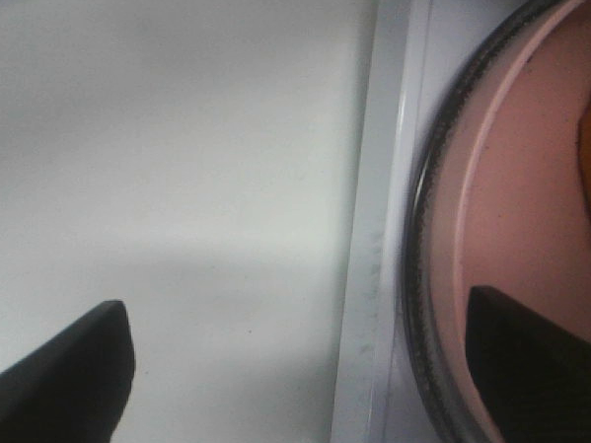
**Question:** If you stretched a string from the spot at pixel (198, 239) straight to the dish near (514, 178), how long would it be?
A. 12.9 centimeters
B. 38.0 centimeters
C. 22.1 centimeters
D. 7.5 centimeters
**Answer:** A

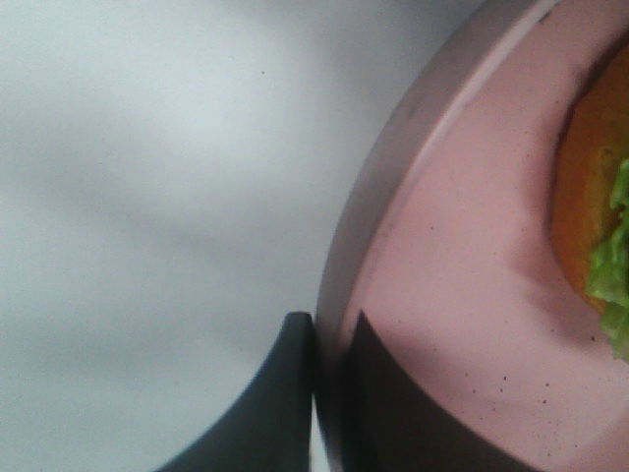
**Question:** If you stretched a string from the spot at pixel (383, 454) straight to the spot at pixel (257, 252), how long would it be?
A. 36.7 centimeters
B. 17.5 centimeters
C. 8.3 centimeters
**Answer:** B

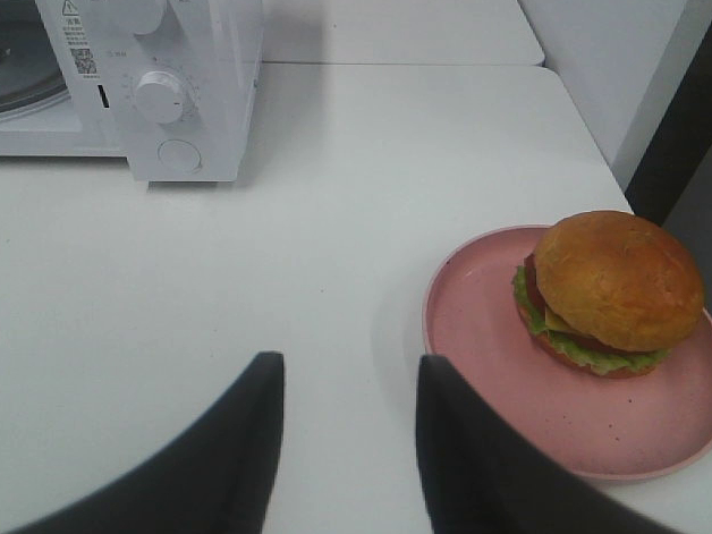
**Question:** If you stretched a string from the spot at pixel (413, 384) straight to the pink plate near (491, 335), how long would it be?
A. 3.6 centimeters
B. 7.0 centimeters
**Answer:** B

